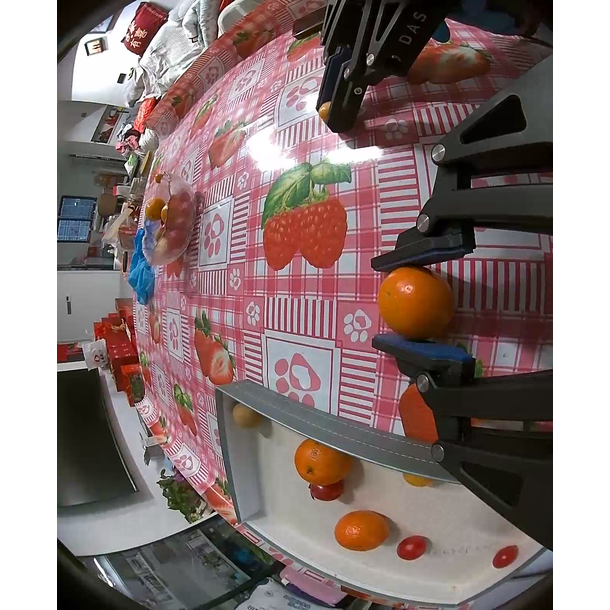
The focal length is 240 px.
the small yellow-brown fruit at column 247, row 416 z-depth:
17.3 centimeters
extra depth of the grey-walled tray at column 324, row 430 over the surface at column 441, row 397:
6.1 centimeters
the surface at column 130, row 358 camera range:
154.4 centimeters
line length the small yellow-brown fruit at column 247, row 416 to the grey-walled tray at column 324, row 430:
8.2 centimeters
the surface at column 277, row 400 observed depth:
16.2 centimeters
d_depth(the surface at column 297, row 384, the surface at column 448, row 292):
7.7 centimeters
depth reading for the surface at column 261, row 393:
17.2 centimeters
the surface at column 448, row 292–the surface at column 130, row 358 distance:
229.4 centimeters
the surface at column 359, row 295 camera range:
13.7 centimeters
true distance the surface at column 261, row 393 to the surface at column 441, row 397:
14.3 centimeters
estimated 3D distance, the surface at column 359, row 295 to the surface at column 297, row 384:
8.2 centimeters
